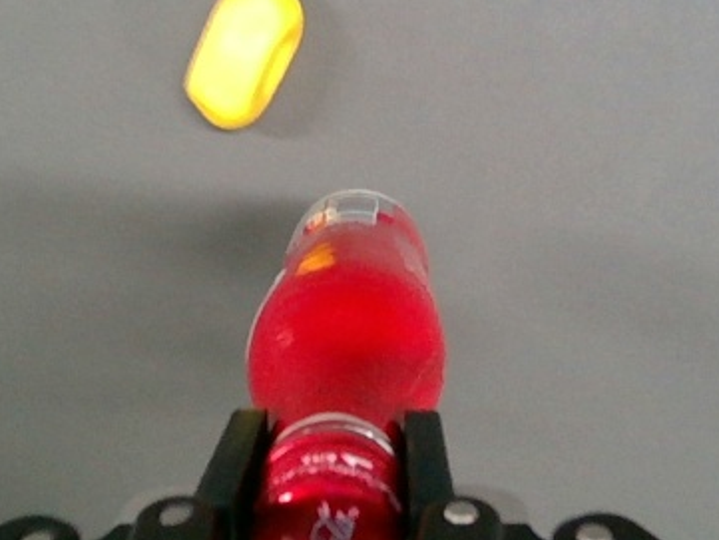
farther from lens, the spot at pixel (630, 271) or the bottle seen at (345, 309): The spot at pixel (630, 271)
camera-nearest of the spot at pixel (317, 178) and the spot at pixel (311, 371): The spot at pixel (311, 371)
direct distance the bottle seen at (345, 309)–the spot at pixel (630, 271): 32.4 cm
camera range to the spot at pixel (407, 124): 42.7 cm
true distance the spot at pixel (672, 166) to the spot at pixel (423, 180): 14.3 cm
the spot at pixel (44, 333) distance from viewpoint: 47.5 cm
